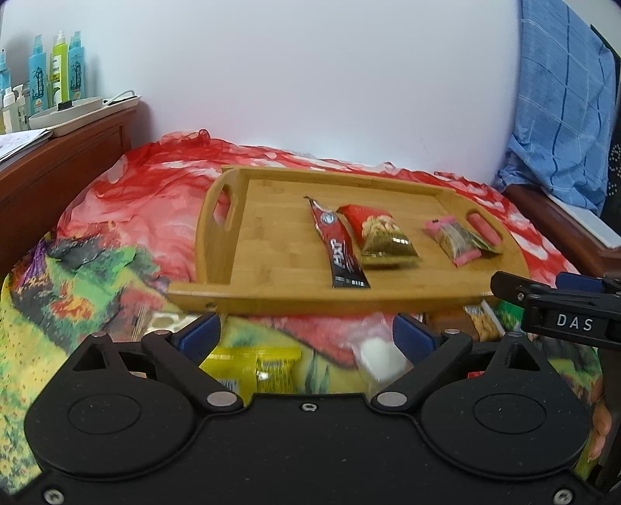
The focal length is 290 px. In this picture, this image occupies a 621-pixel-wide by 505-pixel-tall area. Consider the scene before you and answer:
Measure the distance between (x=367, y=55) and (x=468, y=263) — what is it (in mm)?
506

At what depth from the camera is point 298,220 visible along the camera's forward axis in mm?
326

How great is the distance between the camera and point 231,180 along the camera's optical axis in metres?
0.34

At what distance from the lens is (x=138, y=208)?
1.065 ft

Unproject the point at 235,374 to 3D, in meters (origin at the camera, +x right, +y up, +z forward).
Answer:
(-0.046, -0.080, 0.163)

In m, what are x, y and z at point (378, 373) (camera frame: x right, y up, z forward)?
(0.046, -0.086, 0.177)

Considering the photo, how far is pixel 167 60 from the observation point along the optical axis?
1.688 feet

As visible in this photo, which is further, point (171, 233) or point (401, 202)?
point (401, 202)

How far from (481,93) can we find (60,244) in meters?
0.90

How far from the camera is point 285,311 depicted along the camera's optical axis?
21.0 centimetres

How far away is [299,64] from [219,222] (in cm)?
46.0

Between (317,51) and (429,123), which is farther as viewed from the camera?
(429,123)

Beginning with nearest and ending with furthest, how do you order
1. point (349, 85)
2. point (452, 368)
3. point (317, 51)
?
1. point (452, 368)
2. point (317, 51)
3. point (349, 85)

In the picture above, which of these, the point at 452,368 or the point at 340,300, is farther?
the point at 340,300

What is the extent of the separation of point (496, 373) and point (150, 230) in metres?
0.32

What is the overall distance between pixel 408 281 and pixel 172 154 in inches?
20.45

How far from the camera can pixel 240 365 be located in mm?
167

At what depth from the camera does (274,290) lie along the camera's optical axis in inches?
8.09

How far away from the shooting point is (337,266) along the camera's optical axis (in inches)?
9.57

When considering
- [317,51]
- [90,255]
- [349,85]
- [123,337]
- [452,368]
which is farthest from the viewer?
[349,85]

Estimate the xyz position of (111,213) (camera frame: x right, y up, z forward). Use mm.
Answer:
(-265, 43, 324)

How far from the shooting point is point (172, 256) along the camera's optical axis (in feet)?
0.85

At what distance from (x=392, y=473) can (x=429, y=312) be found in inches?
8.32
